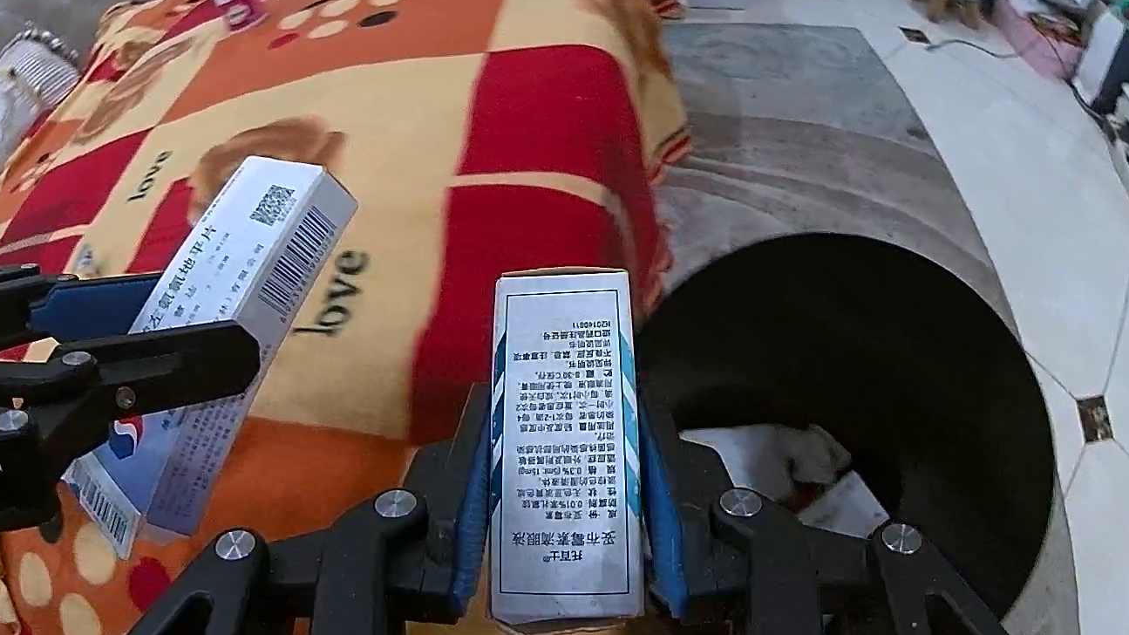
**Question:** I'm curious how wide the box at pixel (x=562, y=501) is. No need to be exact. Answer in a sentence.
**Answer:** The span of the box at pixel (x=562, y=501) from edge to edge is 26 mm.

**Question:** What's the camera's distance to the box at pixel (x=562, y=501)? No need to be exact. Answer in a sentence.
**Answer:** From the lens, the box at pixel (x=562, y=501) is about 87 mm away.

